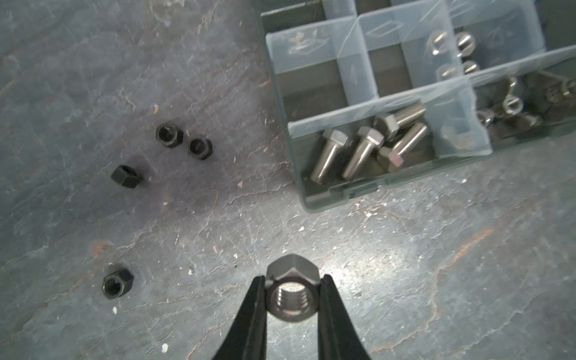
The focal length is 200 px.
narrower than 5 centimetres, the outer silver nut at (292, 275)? Yes
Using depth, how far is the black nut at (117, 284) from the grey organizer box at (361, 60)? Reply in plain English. The Euclidean distance from the black nut at (117, 284) to the grey organizer box at (361, 60) measures 29.4 centimetres.
